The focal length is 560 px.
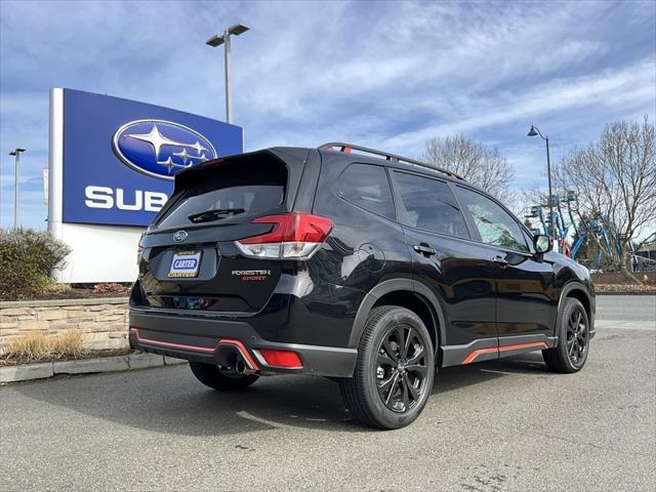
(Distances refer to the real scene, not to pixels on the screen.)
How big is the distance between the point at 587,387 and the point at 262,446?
3369mm

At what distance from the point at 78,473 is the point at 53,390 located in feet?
8.57

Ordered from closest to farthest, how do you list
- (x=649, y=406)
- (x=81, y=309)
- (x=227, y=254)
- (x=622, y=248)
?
(x=227, y=254) < (x=649, y=406) < (x=81, y=309) < (x=622, y=248)

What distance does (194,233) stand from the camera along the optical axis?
383cm

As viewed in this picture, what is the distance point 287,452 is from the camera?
3.43m

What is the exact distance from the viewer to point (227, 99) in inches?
529

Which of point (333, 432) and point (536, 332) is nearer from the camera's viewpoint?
point (333, 432)

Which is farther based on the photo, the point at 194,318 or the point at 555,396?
the point at 555,396

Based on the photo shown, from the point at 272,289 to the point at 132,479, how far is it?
1272 mm

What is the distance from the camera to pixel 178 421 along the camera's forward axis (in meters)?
4.12

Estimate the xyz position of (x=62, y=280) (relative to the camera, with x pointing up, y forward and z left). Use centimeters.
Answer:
(-60, 978, 465)

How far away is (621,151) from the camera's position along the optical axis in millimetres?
27141

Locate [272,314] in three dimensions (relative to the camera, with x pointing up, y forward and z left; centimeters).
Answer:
(-41, 333, 33)

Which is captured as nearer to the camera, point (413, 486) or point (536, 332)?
point (413, 486)

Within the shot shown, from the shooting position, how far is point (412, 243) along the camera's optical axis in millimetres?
4074

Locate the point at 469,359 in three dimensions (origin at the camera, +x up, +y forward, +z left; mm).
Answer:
(-902, 4453, -1131)

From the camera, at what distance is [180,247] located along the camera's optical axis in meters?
3.91

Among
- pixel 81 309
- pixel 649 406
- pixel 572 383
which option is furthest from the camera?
pixel 81 309

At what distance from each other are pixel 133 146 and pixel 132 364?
5.94 metres

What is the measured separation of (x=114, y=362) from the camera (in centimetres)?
637

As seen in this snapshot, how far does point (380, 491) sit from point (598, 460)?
145 cm

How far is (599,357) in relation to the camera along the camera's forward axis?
23.2ft

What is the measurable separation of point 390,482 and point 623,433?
6.48 ft
